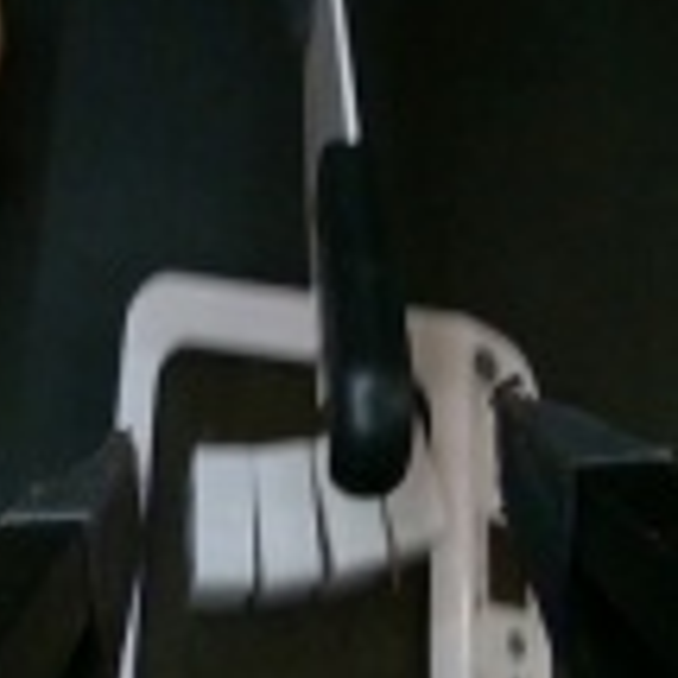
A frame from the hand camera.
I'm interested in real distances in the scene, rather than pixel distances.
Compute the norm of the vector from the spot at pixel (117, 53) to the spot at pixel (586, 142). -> roughly 24.1 cm
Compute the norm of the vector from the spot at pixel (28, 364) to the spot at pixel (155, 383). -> roughly 6.0 cm
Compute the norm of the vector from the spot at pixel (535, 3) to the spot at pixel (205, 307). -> roughly 22.7 cm
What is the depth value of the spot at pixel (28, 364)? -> roughly 43.7 cm
